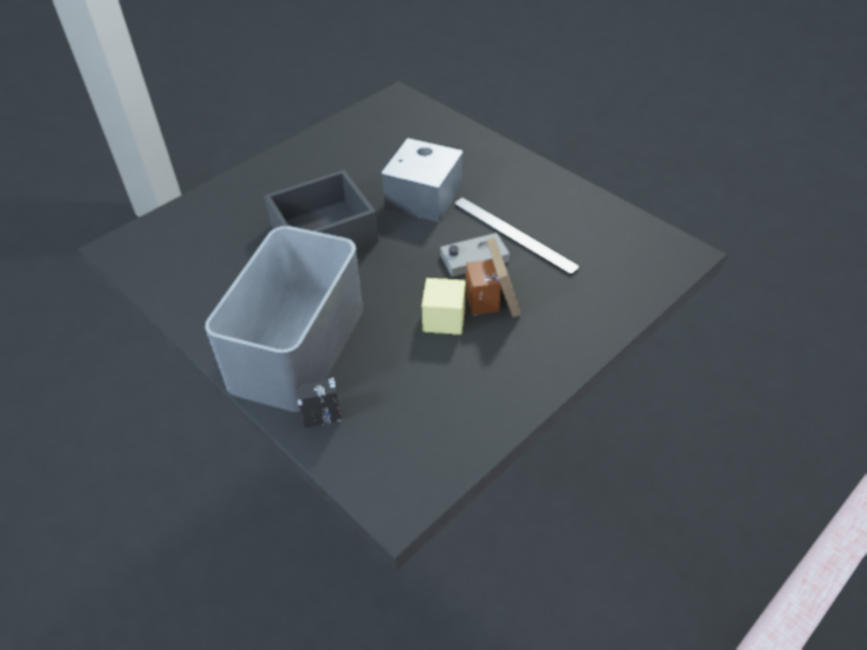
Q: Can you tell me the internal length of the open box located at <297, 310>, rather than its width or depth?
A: About 20.0 cm.
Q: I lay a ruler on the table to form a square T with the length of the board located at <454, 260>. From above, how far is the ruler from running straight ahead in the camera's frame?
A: About 19°.
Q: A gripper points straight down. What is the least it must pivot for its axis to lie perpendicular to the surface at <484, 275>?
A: About 0°.
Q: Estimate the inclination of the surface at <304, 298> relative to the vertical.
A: About 90°.
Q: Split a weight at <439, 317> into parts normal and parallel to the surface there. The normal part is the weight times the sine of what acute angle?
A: About 0°.
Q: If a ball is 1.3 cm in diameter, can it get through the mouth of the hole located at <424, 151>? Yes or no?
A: Yes.
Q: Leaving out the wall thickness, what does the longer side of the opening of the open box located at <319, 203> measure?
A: About 12.0 cm.
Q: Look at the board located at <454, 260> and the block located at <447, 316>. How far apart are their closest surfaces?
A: About 6.0 cm.
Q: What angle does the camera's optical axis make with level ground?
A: About 48°.
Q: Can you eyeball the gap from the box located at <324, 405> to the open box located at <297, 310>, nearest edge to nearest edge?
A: About 0.5 cm.
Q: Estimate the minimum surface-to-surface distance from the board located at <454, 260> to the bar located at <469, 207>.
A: About 1.8 cm.
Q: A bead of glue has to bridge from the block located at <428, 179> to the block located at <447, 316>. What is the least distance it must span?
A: About 18.2 cm.
